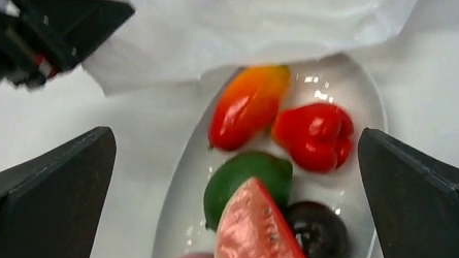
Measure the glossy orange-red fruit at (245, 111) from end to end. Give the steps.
Physical span ≈ 8.8 cm
Edge pixels: (227, 150), (267, 66)
Apparent span = sqrt((267 - 227)^2 + (150 - 66)^2) = 93 px
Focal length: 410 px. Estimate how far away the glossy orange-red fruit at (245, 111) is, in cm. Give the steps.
Depth = focal length * physical span / apparent span = 410 * 8.8 / 93 = 38.8 cm
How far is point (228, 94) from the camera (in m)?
0.38
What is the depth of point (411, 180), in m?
0.10
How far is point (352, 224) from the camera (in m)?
0.34
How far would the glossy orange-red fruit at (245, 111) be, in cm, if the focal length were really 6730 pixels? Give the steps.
Depth = focal length * physical span / apparent span = 6730 * 8.8 / 93 = 636.8 cm
